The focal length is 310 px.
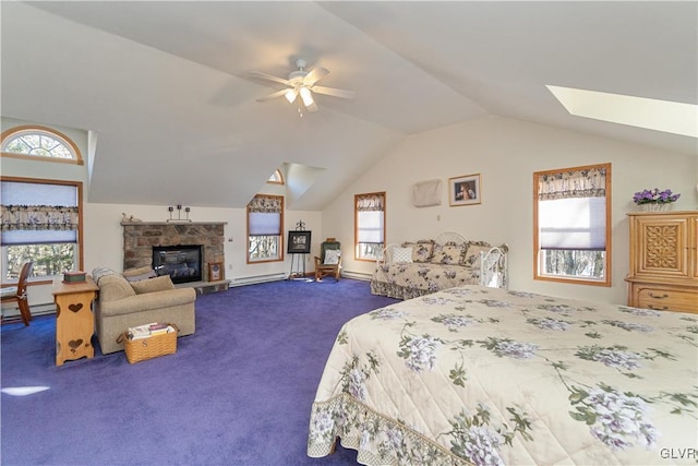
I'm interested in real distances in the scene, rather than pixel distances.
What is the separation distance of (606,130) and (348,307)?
4.06m

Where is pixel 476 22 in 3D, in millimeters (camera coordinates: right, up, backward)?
(838, 1389, -2057)

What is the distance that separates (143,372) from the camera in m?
2.74

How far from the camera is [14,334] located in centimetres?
368

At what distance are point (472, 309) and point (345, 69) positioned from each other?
287 cm

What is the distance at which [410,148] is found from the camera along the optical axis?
6.39m

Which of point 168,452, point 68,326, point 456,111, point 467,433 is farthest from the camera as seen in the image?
point 456,111

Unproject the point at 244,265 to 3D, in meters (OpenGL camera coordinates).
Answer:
(-2.27, -0.71, -6.81)

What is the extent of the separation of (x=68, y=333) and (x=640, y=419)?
408cm

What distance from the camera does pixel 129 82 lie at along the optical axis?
342 cm

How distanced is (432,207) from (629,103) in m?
3.24

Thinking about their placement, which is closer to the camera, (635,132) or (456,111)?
(635,132)

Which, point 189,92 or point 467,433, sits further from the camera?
point 189,92

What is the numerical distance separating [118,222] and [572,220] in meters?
7.14

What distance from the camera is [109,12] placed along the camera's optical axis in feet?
8.27

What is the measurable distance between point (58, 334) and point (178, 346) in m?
1.02

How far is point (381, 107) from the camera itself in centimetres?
470

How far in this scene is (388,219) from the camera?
22.2 ft

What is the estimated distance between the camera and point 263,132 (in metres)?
4.93

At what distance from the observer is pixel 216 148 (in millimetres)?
4941

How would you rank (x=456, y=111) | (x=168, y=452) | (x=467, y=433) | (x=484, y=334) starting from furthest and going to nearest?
(x=456, y=111)
(x=168, y=452)
(x=484, y=334)
(x=467, y=433)

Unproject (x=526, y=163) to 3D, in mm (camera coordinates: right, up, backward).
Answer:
(2747, 1082, -4832)

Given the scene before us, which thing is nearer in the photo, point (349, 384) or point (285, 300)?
point (349, 384)
